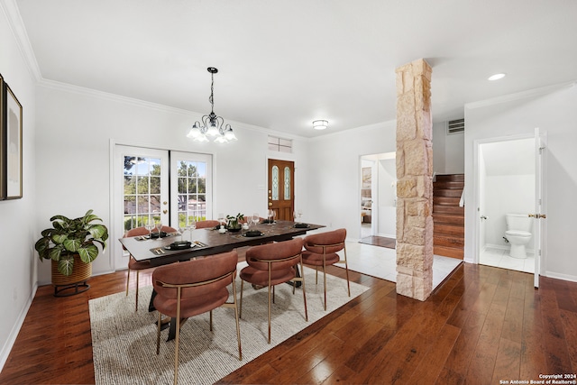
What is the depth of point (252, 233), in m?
2.73
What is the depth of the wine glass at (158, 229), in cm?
263.9
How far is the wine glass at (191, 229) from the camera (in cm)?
263.7
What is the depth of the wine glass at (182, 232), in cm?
261.4
